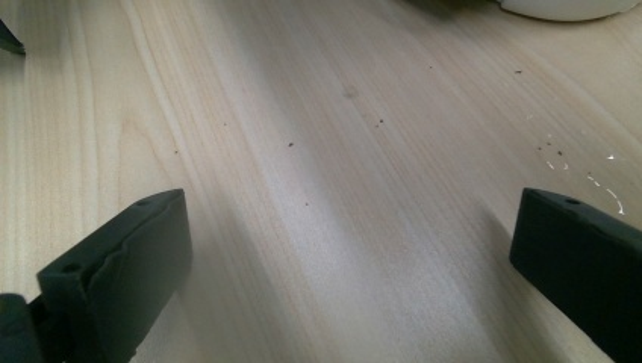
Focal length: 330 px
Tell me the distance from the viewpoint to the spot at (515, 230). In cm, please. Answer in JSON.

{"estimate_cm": 8.2}

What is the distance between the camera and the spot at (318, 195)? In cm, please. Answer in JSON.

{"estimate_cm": 10.5}

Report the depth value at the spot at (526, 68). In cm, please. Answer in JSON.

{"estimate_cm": 12.9}

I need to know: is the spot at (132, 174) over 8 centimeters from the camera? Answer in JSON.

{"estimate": true}

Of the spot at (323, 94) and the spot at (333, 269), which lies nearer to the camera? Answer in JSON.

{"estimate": "spot at (333, 269)"}

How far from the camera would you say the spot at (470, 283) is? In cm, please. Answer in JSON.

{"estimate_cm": 9.3}

